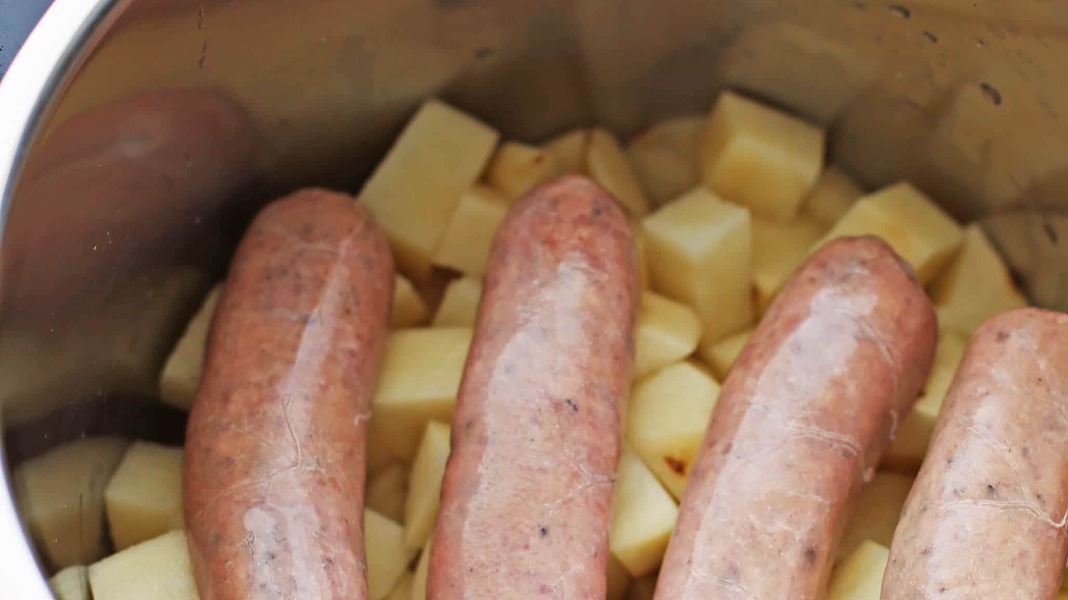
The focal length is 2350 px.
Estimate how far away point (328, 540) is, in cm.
43.8
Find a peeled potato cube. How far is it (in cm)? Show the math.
Position in the image: (426, 181)
Endpoints: (398, 268), (456, 111)
Span in pixels = sqrt((456 - 398)^2 + (268 - 111)^2) = 167 px
Real span ≈ 3.6 cm
Depth = focal length * real span / span in pixels = 2350 * 3.6 / 167 = 50.7 cm
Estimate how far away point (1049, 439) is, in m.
0.442
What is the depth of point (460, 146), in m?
0.503
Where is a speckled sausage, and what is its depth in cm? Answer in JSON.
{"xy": [768, 545], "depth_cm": 43.9}
